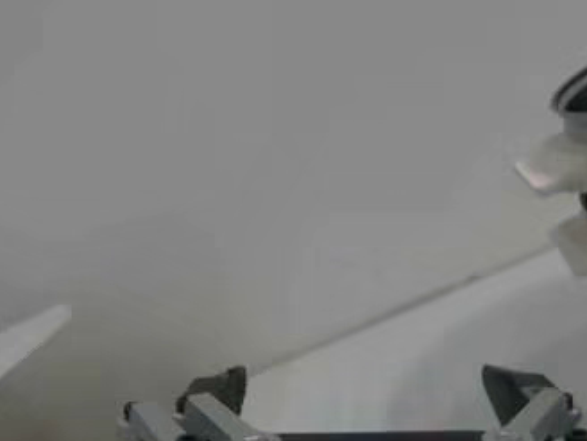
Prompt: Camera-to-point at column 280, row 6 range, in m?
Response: 0.661m or so.

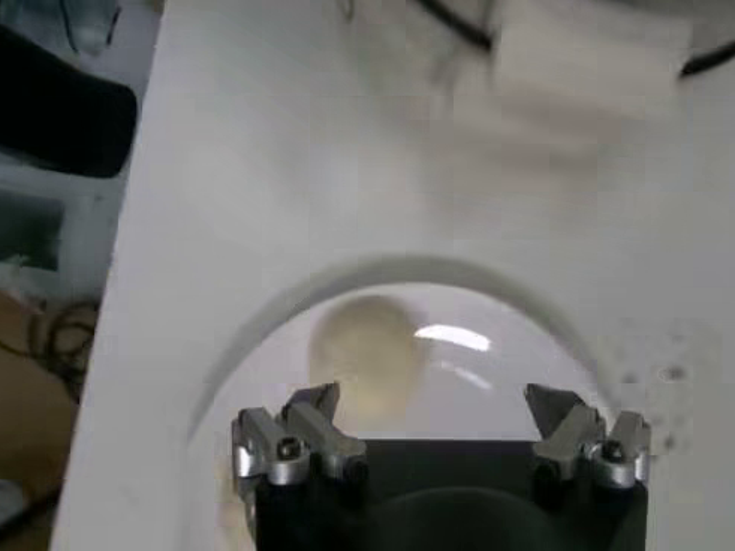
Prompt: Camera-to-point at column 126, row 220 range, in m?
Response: 0.379m or so.

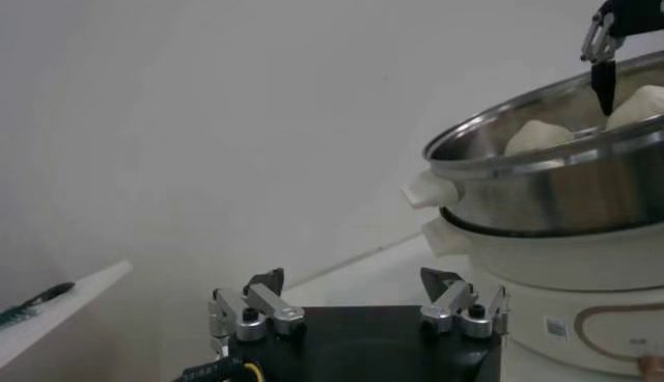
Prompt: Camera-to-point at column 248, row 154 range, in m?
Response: 0.668m or so.

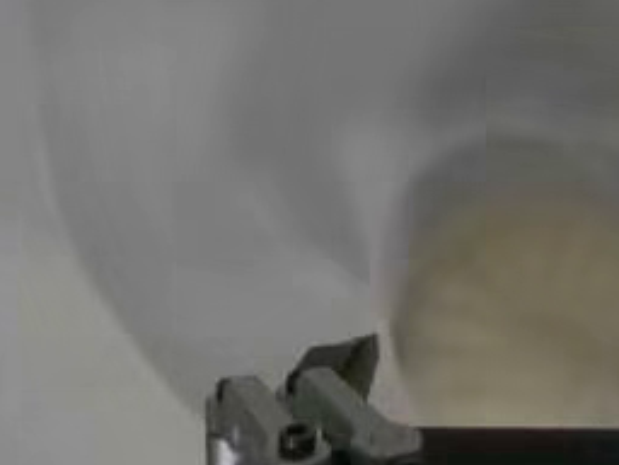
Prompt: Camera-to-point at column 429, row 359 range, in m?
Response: 0.259m or so.

